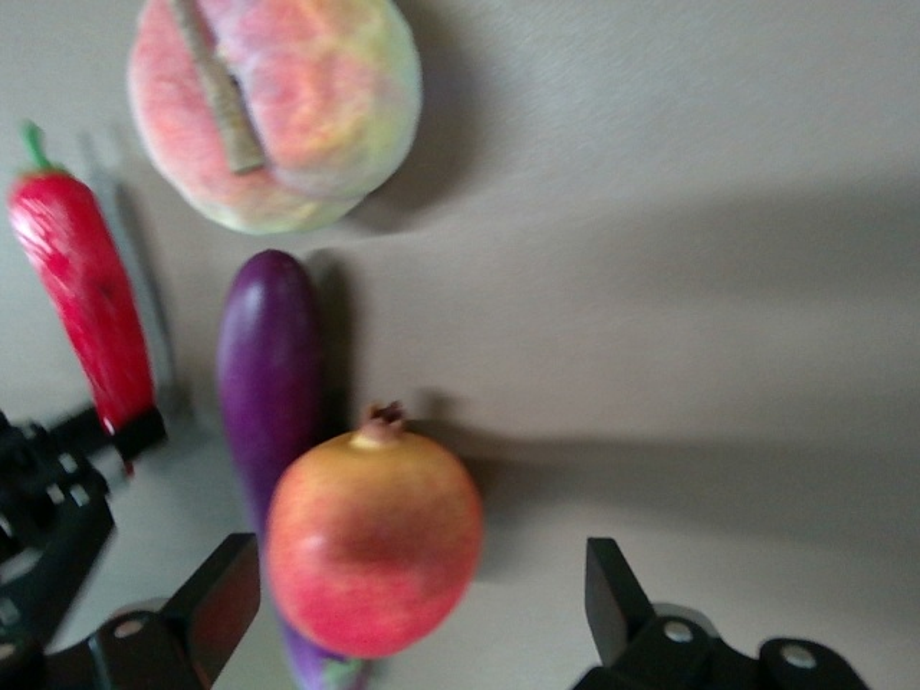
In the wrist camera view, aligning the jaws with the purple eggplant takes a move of 58 millimetres to the left and 45 millimetres up.
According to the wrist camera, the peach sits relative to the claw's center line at 119 millimetres up.
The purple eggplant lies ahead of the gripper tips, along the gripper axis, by 40 millimetres.
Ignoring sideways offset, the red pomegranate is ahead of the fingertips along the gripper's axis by 6 millimetres.
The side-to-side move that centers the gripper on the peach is 35 millimetres to the left.
